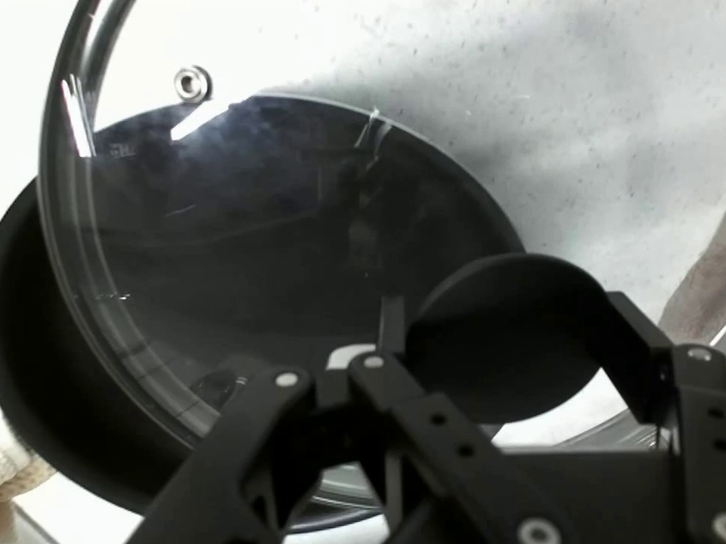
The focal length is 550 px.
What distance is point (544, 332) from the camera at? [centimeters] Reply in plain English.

I'd estimate 15.3 cm.

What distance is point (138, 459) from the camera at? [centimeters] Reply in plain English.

I'd estimate 35.4 cm.

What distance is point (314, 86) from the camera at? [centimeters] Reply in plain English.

I'd estimate 28.0 cm.

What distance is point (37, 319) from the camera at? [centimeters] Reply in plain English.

I'd estimate 29.7 cm.

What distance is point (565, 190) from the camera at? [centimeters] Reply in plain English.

I'd estimate 31.9 cm.

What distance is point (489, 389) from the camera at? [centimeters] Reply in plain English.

I'd estimate 15.9 cm.

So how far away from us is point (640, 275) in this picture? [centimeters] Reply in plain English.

About 35.4 cm.

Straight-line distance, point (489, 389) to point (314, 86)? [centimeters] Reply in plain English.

That's roughly 18.7 cm.

